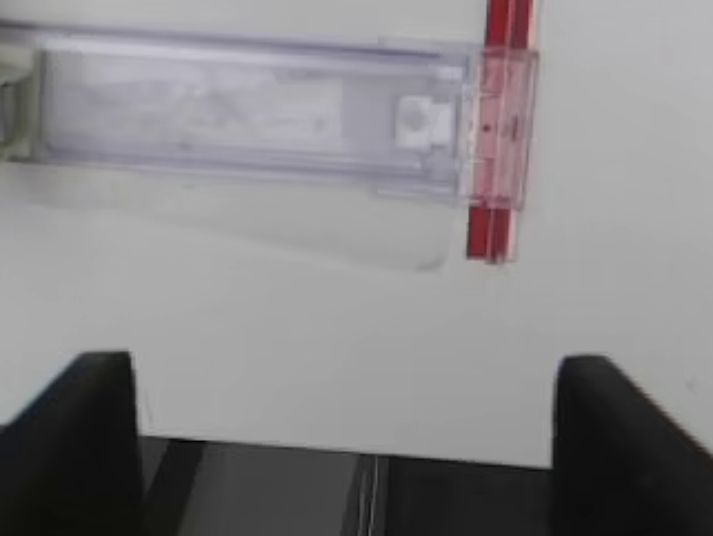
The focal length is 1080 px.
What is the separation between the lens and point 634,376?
10.98 inches

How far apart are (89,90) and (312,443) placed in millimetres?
108

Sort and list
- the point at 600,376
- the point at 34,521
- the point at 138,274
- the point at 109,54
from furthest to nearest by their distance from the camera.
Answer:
1. the point at 138,274
2. the point at 109,54
3. the point at 600,376
4. the point at 34,521

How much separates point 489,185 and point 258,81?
0.199 feet

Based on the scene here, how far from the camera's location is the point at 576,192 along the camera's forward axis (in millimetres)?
261

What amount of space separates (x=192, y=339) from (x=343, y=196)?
0.06 metres

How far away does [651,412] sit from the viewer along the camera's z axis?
0.10 metres

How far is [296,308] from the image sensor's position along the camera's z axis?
0.28 meters

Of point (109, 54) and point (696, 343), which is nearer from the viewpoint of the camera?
point (109, 54)

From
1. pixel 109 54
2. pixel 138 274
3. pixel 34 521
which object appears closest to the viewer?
pixel 34 521

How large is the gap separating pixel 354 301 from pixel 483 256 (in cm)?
3.4

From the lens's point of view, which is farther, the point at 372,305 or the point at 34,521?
the point at 372,305

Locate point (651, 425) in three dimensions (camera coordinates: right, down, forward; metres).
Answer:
(0.027, 0.014, 0.101)

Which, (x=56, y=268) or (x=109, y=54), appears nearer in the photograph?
(x=109, y=54)

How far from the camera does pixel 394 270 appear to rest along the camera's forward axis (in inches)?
10.64

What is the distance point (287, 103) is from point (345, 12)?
2.6 centimetres

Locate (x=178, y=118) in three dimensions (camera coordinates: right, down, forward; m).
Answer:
(-0.043, -0.035, 0.257)

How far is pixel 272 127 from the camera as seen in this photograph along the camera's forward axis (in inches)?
10.11

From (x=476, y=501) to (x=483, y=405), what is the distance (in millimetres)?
40

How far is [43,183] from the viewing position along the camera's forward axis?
0.27 meters

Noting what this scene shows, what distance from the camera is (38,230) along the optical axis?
27.0 centimetres

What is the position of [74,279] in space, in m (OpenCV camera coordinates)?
(-0.071, 0.003, 0.275)

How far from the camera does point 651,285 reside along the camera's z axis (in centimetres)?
26.9
